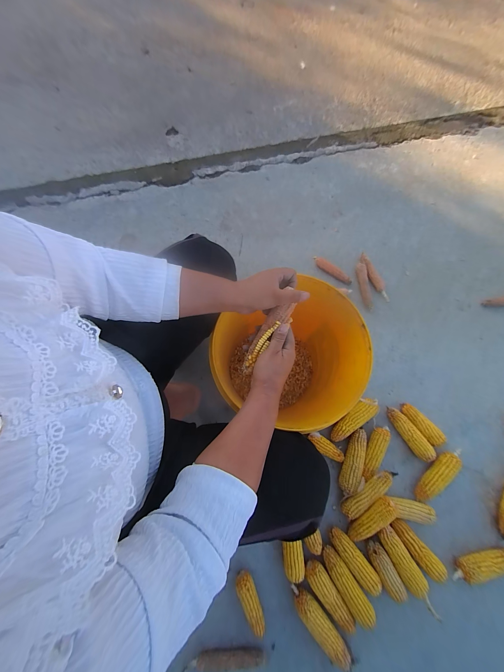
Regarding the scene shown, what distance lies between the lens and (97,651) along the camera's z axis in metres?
0.134

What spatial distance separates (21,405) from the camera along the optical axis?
0.564 feet

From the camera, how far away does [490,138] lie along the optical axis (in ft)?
3.427

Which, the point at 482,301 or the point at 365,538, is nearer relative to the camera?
the point at 365,538

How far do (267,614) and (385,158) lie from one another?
60.50 inches

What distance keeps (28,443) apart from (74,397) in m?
0.043

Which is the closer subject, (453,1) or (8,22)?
(8,22)

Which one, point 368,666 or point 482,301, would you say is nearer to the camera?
point 368,666

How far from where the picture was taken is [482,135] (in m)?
1.043

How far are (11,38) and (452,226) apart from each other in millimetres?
2116

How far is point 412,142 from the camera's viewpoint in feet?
3.323

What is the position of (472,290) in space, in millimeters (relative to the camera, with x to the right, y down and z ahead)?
(804, -166, 864)

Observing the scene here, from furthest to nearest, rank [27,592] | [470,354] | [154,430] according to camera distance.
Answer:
[470,354]
[154,430]
[27,592]

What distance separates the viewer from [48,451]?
0.174 meters

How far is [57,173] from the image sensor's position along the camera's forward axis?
91.8 centimetres

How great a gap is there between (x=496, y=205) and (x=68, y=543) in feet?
4.972

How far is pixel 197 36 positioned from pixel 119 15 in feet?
1.222

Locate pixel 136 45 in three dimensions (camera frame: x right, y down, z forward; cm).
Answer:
(-52.0, -130.7, 106.6)

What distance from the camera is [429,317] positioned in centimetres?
83.5

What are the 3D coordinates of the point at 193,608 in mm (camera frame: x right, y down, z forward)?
(-51, 234, 203)

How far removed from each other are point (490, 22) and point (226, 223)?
5.818 ft

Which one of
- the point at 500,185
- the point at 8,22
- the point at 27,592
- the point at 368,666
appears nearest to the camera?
the point at 27,592

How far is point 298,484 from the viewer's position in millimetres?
350
